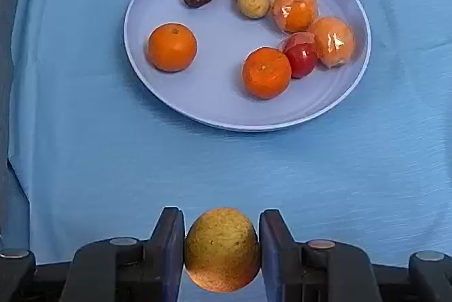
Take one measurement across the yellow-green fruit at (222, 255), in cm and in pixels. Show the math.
True span ≈ 2.4 cm
Edge pixels: (222, 207), (222, 292)
Apparent span = 292 − 207 = 85 px
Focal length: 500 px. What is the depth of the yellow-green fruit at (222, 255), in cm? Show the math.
Depth = focal length × true span / apparent span = 500 × 2.4 / 85 = 14.1 cm
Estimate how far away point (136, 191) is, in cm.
34.6
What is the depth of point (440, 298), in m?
0.077
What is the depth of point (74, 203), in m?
0.338
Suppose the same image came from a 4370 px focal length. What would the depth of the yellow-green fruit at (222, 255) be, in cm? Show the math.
Depth = focal length × true span / apparent span = 4370 × 2.4 / 85 = 123.4 cm
